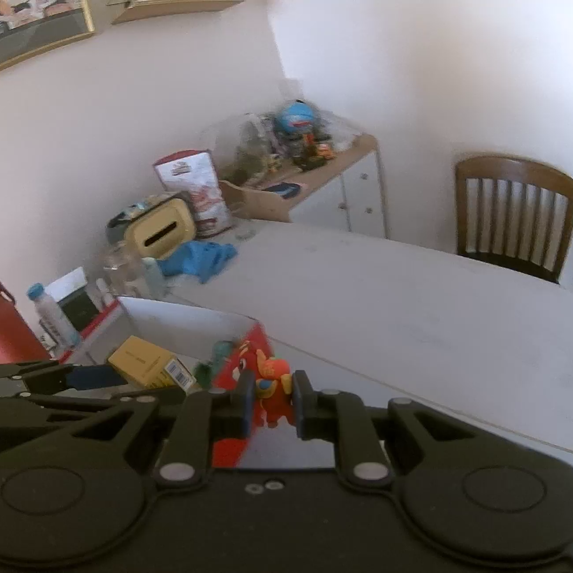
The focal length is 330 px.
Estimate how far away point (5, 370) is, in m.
0.171
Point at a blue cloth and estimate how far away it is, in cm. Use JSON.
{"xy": [202, 259], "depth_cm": 67.2}
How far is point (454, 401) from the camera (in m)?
0.328
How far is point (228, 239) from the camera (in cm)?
78.8
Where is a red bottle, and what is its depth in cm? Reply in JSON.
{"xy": [9, 343], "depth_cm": 41.4}
